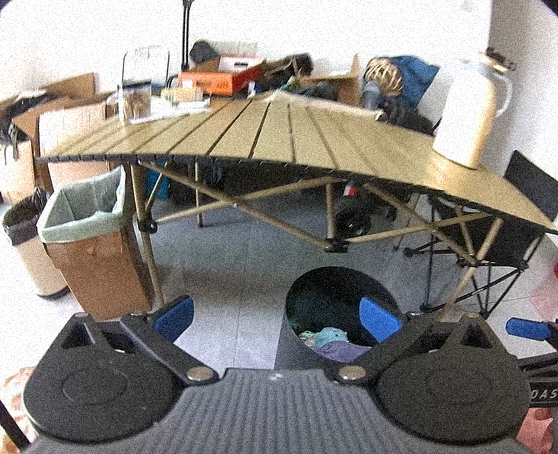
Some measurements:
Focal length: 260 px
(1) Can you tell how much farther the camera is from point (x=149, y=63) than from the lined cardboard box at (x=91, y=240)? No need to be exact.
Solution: Depth difference is 636mm.
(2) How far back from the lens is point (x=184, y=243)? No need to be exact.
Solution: I'd estimate 926mm.
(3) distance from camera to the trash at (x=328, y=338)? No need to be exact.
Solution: It's roughly 572mm from the lens.
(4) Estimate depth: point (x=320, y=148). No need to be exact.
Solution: The camera is 407mm from point (x=320, y=148).
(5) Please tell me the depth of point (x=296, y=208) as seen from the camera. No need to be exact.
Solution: Approximately 1205mm.
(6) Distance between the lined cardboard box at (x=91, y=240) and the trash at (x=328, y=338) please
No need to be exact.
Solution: Around 578mm, point to point.
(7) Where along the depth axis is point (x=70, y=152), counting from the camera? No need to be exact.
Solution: Depth: 328mm.
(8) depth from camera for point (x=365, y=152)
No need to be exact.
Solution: Roughly 433mm from the viewpoint.
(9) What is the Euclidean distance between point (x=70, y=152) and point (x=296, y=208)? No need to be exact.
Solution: Close to 983mm.
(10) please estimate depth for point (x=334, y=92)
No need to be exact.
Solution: 797mm or so.
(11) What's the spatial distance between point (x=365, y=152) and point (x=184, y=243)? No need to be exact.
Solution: Roughly 730mm in a straight line.
